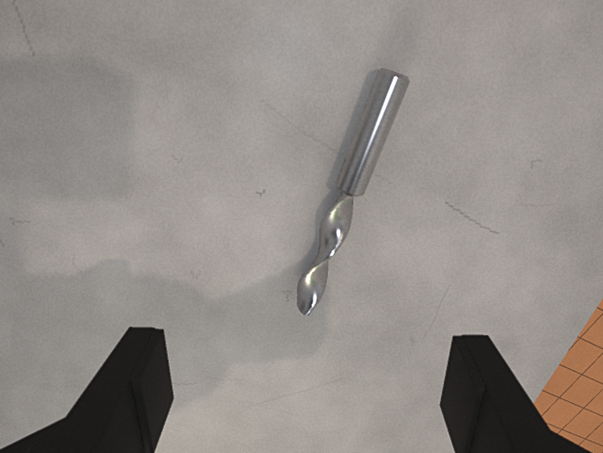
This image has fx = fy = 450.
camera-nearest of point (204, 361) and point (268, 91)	point (268, 91)
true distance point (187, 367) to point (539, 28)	176 mm
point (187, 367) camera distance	187 mm
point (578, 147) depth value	156 mm
